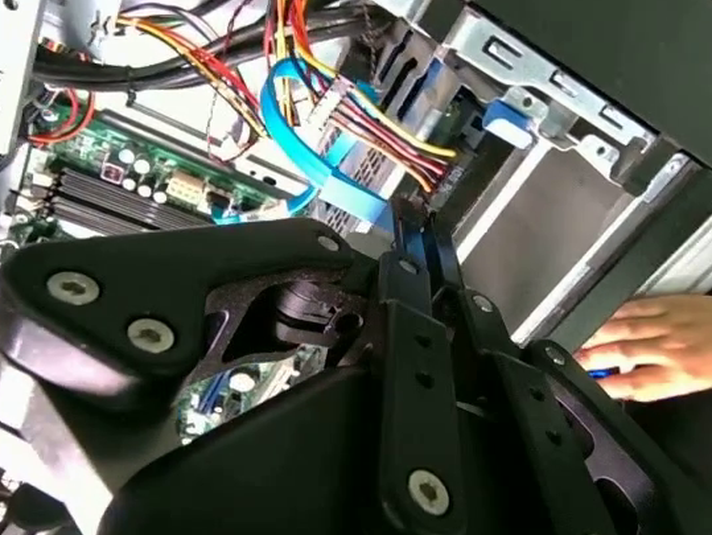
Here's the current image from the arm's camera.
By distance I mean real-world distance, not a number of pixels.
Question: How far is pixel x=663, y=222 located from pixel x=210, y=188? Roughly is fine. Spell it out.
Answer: Twenty-five centimetres.

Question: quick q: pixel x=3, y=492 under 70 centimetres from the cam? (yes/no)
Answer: Yes.

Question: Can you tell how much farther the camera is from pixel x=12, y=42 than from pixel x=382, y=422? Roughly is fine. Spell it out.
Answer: Seven centimetres.

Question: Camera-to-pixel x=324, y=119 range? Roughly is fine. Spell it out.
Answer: Seventeen centimetres.

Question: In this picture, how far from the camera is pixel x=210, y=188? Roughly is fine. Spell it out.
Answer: Thirty-two centimetres.

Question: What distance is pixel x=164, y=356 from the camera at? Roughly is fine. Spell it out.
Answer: Seven centimetres.

